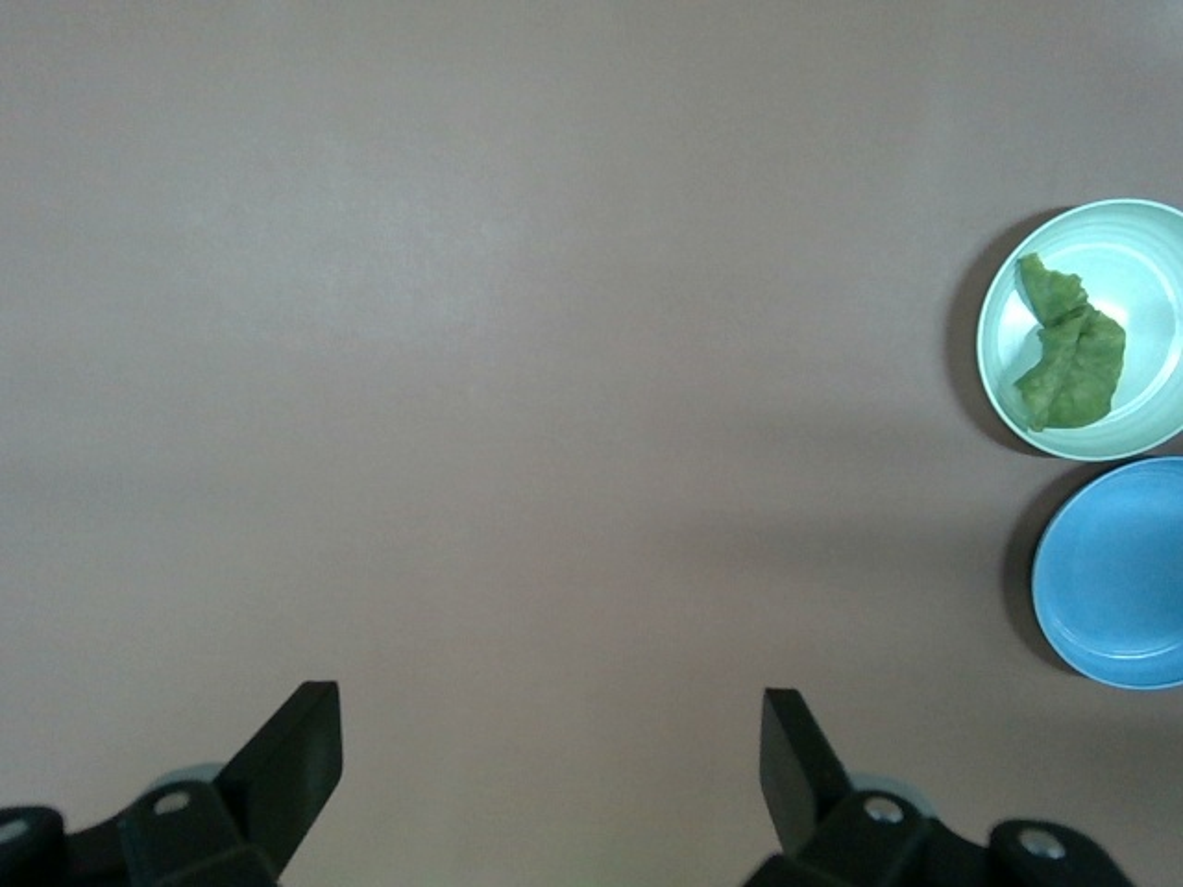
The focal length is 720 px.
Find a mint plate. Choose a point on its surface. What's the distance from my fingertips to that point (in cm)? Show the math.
Where the fingertips would meet: pixel (552, 722), depth ≈ 16.4 cm
Mint plate: pixel (1141, 243), depth ≈ 54.3 cm
Forward = object depth - fingertip depth = 54.3 - 16.4 = 37.9 cm
Right of the fingertips ≈ 42.7 cm
Down from the fingertips ≈ -22.2 cm
Total distance = √(forward² + right² + down²) = √(37.9² + 42.7² + (-22.2)²) = 61.3 cm
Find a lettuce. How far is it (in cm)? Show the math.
Position in the image: (1071, 361)
Edge pixels: (1069, 428), (1071, 274)
Size in pixels = √((1071 - 1069)² + (428 - 274)²) = 154 px
Physical size ≈ 11.9 cm
Depth = focal length × physical size / size in pixels = 720 × 11.9 / 154 = 55.6 cm
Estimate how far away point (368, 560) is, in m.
0.61
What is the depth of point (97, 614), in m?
0.63
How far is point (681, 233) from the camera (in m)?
0.56
